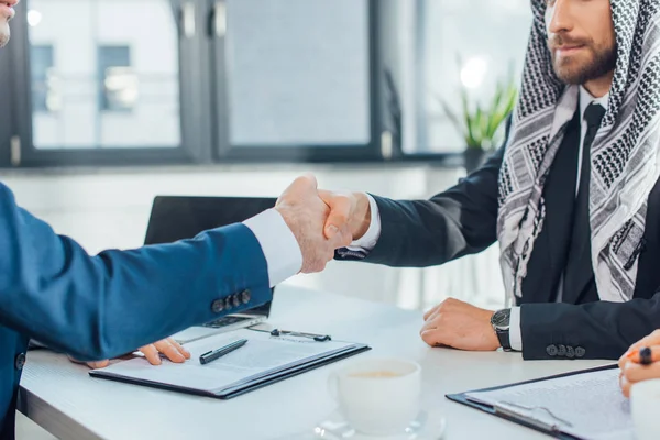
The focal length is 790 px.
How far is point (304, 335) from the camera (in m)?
1.298
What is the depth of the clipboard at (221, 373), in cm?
108.5
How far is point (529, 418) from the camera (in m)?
0.886
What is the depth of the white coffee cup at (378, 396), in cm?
78.5
